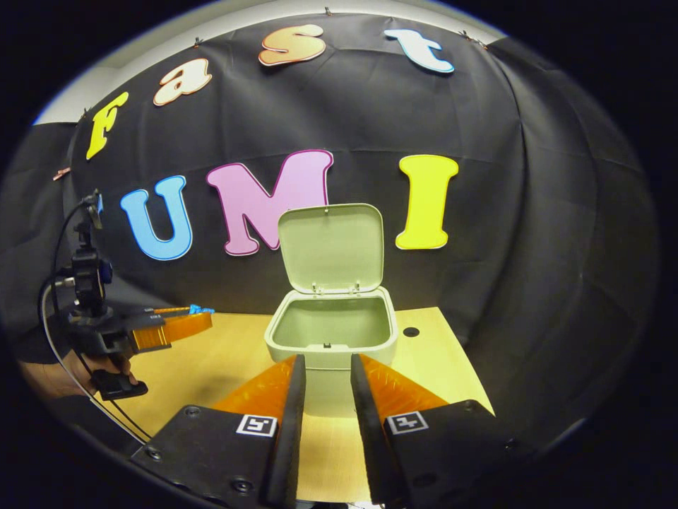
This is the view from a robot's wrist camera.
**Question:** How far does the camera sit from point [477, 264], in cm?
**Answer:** 62.6 cm

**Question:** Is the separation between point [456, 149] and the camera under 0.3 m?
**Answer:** no

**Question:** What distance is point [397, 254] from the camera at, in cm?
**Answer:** 62.6 cm

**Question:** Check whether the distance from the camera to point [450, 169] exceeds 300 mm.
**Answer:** yes

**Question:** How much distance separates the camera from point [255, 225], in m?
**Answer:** 0.590 m

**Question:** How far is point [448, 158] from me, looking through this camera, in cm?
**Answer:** 48.5 cm

